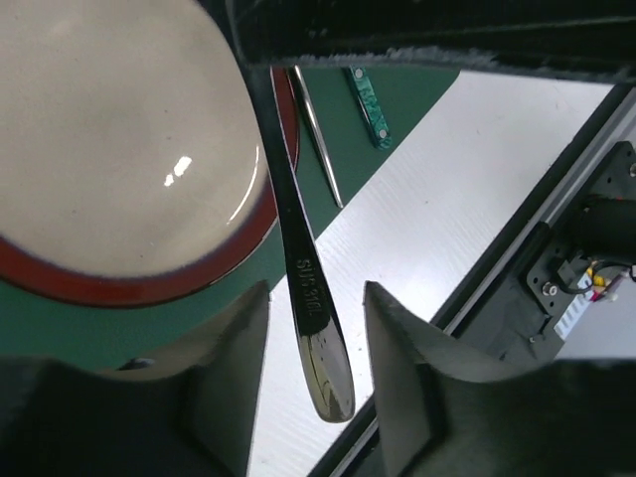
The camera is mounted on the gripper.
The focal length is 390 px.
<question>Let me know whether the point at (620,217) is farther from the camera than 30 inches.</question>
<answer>no</answer>
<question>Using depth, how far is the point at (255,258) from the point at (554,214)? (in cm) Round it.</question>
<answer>I'd say 31 centimetres.</answer>
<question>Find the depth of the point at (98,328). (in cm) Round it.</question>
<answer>About 24 centimetres from the camera.</answer>
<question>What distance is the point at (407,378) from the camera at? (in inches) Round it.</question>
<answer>Maybe 3 inches.</answer>
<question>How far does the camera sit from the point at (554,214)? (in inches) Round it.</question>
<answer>That's 15 inches.</answer>
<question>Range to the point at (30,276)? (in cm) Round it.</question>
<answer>About 21 centimetres.</answer>
